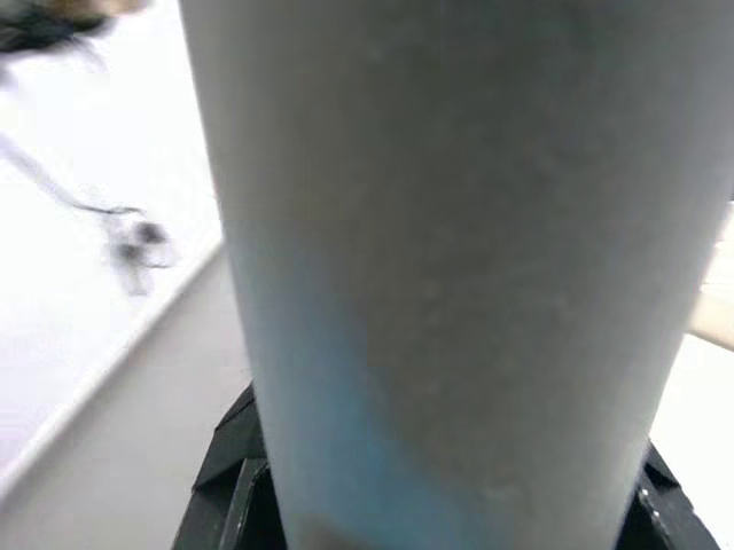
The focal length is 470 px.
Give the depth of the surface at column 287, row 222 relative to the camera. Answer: 0.045 m
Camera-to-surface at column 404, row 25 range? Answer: 0.042 m
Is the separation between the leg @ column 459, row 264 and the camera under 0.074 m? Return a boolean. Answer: True
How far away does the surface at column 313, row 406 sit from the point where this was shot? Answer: 0.050 m
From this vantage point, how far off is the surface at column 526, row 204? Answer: 0.044 m
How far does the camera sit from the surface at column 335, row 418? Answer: 0.049 m
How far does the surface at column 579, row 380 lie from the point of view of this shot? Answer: 0.046 m
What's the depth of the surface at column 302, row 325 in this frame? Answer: 0.048 m
